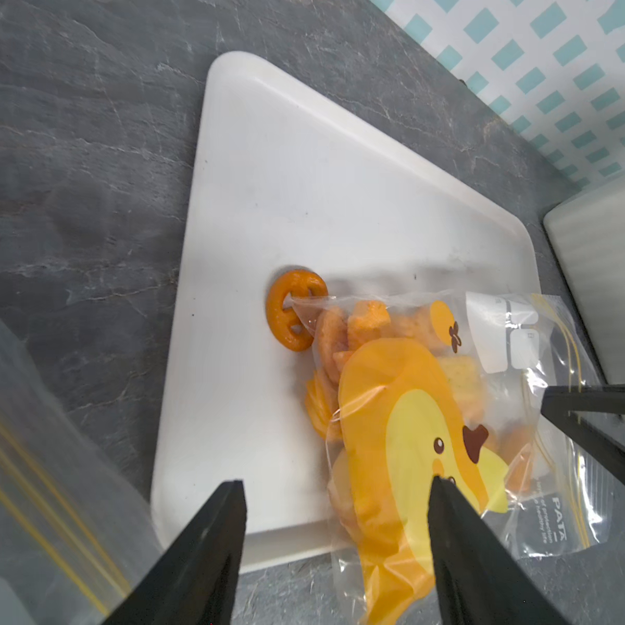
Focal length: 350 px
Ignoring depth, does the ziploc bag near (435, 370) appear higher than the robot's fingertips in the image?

Yes

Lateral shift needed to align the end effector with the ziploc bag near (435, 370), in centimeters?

5.6cm to the right

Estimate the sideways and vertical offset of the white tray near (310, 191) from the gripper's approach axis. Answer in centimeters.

1.6cm to the left and 4.4cm up

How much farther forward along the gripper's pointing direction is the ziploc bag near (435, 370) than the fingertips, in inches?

About 3.7in

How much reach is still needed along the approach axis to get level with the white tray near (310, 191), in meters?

About 0.181m

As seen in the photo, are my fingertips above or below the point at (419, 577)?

Above

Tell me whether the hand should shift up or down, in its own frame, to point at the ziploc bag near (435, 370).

Down

